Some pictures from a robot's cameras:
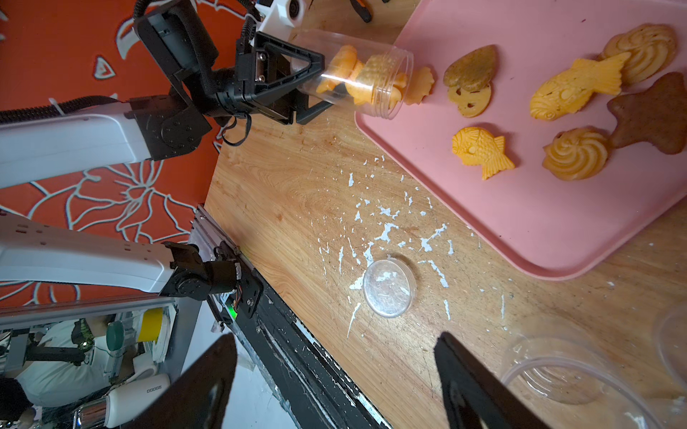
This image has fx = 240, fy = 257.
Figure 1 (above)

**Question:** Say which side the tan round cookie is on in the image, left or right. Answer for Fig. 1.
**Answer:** Right.

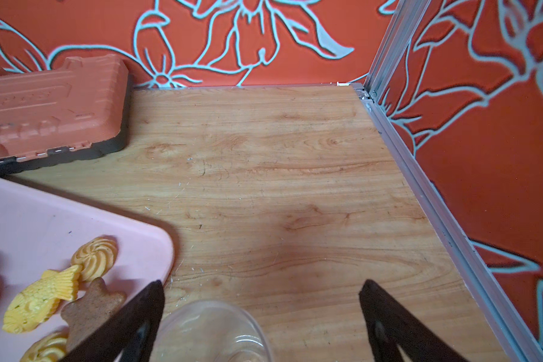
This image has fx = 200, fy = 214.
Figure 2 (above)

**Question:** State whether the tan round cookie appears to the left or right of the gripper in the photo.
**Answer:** Left.

